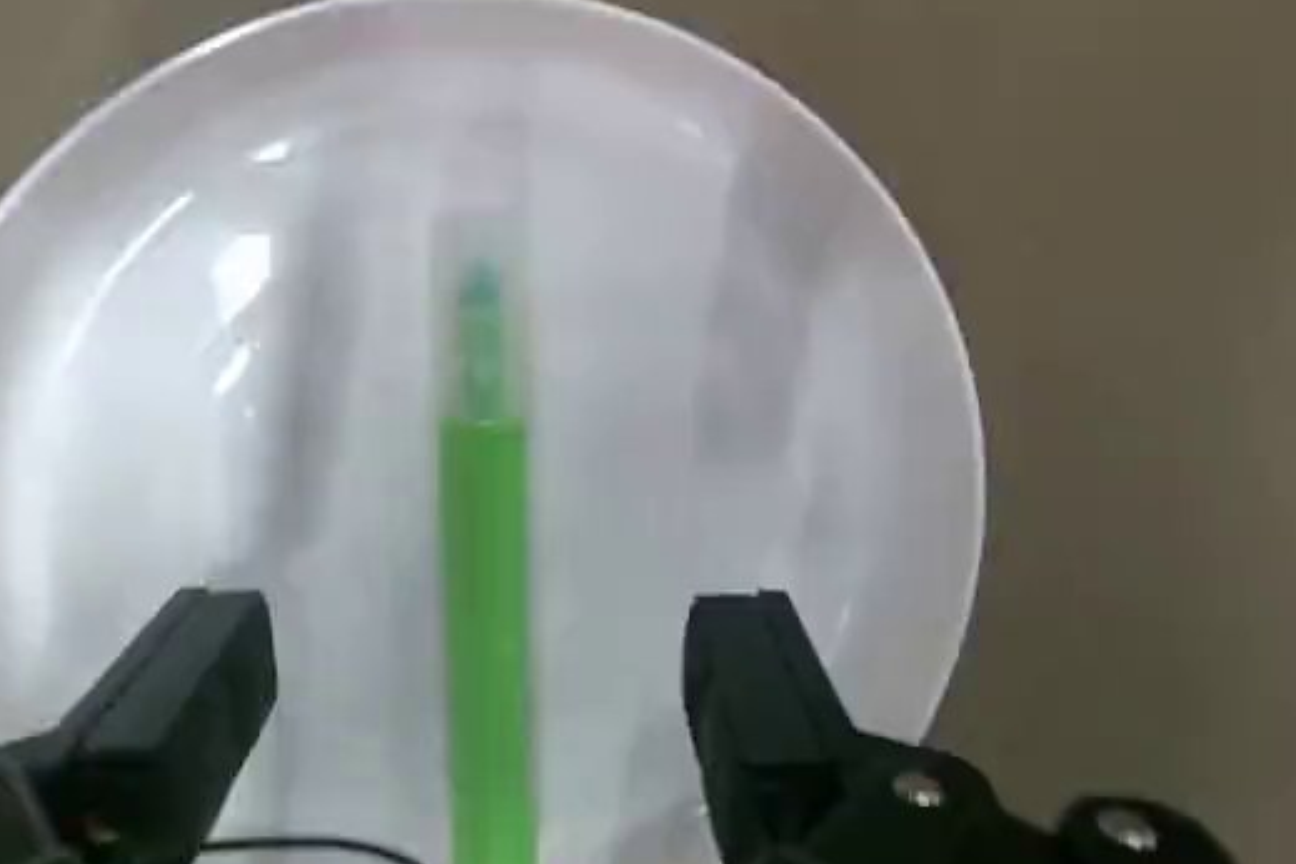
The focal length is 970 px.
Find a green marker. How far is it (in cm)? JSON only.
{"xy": [485, 545], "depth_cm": 17.4}
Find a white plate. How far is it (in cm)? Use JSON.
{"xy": [41, 375], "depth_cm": 15.5}
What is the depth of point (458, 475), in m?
0.173
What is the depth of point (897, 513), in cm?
18.1
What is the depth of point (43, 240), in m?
0.149
